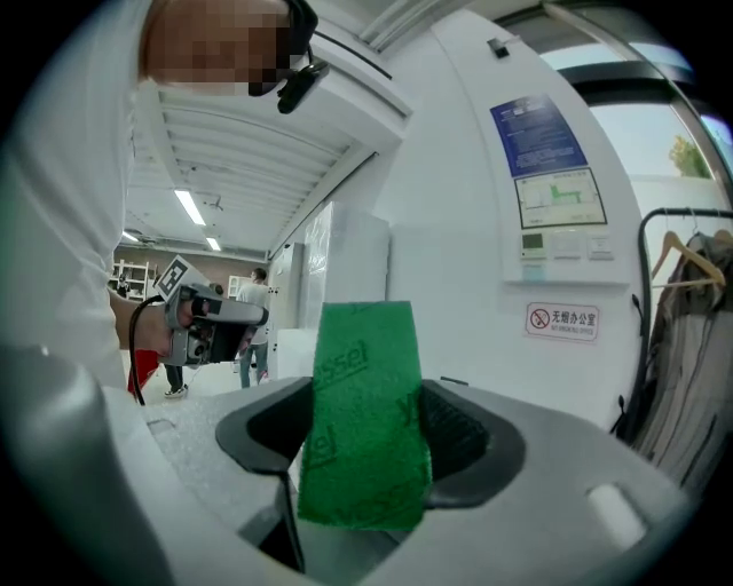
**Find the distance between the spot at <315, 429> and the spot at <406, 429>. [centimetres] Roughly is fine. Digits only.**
6

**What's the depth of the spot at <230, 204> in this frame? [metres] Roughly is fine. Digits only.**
2.31

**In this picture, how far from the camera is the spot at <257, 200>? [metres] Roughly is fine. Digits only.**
2.31

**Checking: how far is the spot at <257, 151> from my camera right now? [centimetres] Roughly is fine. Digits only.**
137

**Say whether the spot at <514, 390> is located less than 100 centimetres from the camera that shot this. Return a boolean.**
True

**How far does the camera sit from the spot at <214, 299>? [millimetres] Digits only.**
180

